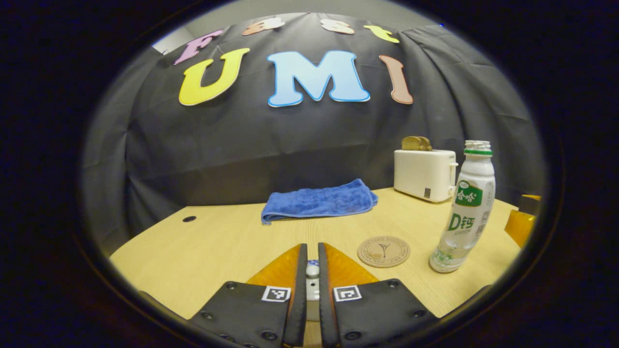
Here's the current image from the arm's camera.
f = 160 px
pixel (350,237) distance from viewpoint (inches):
11.9
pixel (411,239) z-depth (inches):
9.4
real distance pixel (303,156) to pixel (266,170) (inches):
5.6
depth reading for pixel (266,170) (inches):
21.0
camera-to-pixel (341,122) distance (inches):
20.1
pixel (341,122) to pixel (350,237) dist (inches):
16.8
